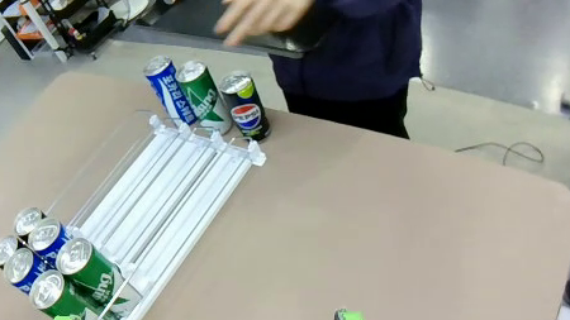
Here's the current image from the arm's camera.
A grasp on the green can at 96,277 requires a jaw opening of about 0.053 m.
